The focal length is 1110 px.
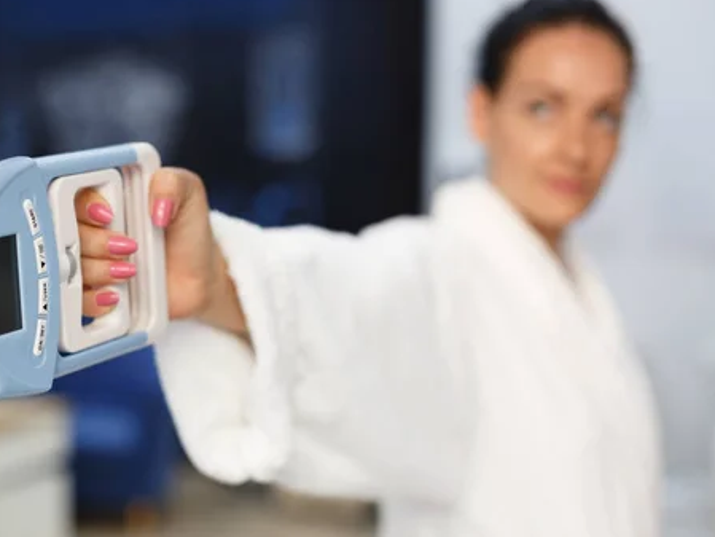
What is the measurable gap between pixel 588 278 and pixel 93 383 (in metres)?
1.47

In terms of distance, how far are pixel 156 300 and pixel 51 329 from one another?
45 mm

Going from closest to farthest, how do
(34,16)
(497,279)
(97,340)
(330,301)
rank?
(97,340), (330,301), (497,279), (34,16)

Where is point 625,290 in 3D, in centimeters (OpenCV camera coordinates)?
(33, 3, 136)

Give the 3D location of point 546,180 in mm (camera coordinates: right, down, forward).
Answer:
(107, -49, 624)

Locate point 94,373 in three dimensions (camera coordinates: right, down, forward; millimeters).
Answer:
(-478, 191, 2025)

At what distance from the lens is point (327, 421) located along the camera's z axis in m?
0.47

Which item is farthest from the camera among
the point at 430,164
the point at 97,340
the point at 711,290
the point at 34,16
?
the point at 34,16

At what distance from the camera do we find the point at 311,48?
179cm

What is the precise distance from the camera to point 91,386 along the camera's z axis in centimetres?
201

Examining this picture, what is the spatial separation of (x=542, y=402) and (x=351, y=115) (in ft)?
3.96

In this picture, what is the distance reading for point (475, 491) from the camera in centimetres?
56

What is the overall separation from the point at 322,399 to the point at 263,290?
0.23ft

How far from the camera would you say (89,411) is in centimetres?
199

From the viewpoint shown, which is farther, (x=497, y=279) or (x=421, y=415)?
(x=497, y=279)

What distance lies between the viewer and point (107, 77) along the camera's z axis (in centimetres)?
191

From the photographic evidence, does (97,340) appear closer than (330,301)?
Yes

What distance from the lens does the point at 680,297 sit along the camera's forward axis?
1311 mm

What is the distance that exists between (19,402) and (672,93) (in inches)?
33.5

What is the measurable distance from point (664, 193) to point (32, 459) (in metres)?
0.79

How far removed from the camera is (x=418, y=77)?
1.56 meters

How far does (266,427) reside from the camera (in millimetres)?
419

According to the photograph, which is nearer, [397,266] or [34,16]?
[397,266]
